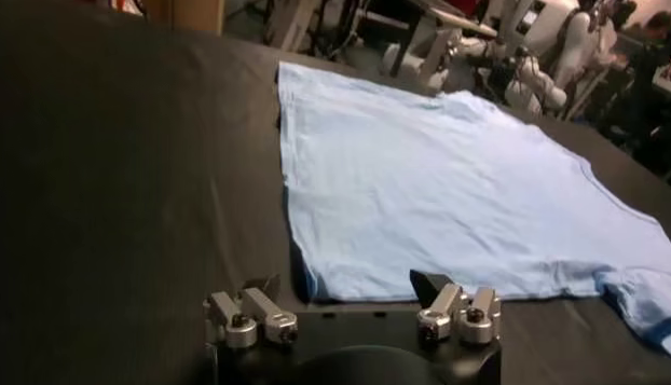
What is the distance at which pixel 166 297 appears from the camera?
0.23m

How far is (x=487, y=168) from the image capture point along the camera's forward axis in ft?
1.68

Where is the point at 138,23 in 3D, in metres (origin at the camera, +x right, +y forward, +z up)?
(-0.289, 0.516, 0.248)

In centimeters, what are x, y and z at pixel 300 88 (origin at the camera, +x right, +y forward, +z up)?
(-5.1, 51.4, 15.0)

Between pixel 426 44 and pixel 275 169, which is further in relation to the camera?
pixel 426 44

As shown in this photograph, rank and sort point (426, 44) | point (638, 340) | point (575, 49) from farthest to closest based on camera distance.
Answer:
point (426, 44)
point (575, 49)
point (638, 340)

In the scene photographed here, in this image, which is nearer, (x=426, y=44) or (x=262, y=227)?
(x=262, y=227)

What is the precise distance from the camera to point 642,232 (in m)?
0.52

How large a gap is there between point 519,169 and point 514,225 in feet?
0.52

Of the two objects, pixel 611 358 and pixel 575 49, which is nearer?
pixel 611 358

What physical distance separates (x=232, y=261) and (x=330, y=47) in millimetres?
2267

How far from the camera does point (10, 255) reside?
0.22m

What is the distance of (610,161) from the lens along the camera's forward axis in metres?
0.72

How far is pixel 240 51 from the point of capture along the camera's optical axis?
55.1 cm

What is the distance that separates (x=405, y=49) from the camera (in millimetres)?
2423

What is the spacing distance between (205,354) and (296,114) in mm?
315

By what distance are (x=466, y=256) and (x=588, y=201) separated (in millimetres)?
322

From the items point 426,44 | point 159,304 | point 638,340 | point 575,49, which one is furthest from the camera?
point 426,44

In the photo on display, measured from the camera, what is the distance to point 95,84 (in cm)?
37.5

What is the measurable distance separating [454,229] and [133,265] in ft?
0.98

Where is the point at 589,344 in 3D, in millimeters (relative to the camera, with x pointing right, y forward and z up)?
(230, 318, -137)

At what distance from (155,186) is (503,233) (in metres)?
0.36

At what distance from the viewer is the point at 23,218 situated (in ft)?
0.78
